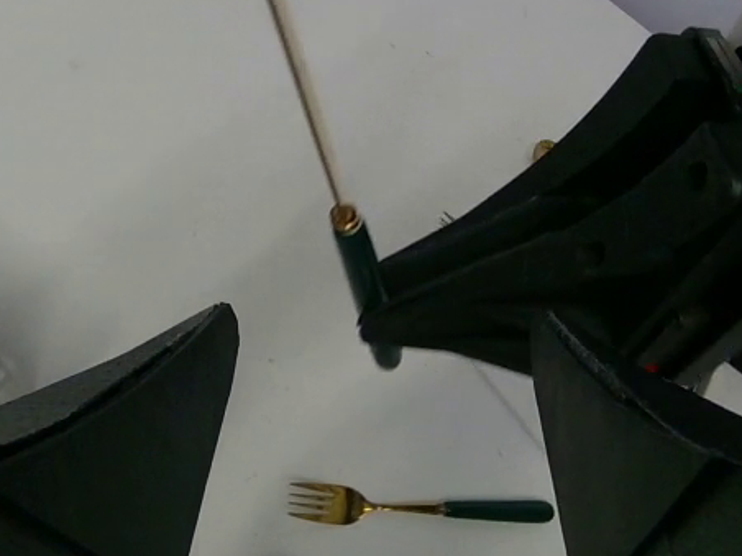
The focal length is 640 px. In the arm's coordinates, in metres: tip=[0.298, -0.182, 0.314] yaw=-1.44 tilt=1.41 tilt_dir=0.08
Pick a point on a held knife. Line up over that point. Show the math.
Held knife: at (357, 266)
Spot straight below the gripper: (252, 503)
Offset right in the image ≈ 0.001 m
Offset up in the image ≈ 0.029 m
Image right, in the arm's axes = (cos(yaw), sin(yaw)) = (cos(-1.44), sin(-1.44)) = (0.130, -0.991)
Image up, in the arm's axes = (-sin(yaw), cos(yaw)) = (0.991, 0.130)
Move = offset right × image right + offset up × image up = 0.001 × (0.130, -0.991) + 0.029 × (0.991, 0.130) = (0.029, 0.003) m
Target = tip + move = (0.298, -0.182) + (0.029, 0.003) = (0.327, -0.179) m
Distance to move = √(0.029² + 0.003²) = 0.029 m
Lined up to begin with (within 0.02 m)? 0.029 ≥ 0.02, so no
